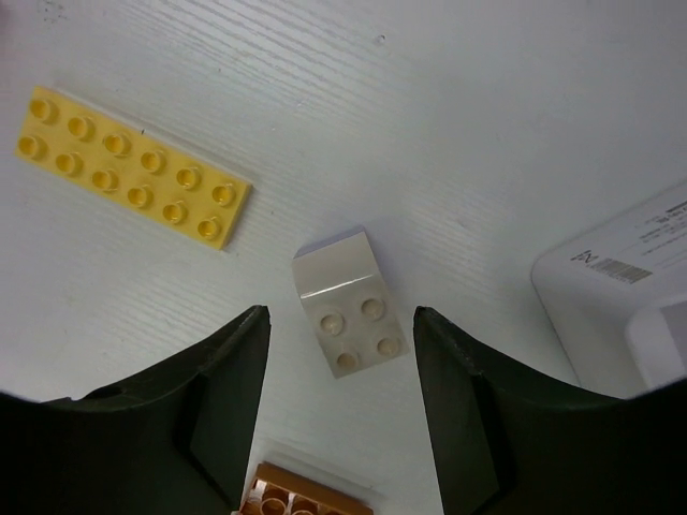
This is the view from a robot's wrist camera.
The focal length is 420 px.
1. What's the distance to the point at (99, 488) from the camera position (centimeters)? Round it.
It's 5 centimeters away.
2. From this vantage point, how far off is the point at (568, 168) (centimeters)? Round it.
Estimated at 18 centimeters.
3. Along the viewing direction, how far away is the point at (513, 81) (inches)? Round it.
7 inches from the camera.
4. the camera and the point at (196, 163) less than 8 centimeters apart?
no
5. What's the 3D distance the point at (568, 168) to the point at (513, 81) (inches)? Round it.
My estimate is 2 inches.
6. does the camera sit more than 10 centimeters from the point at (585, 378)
yes
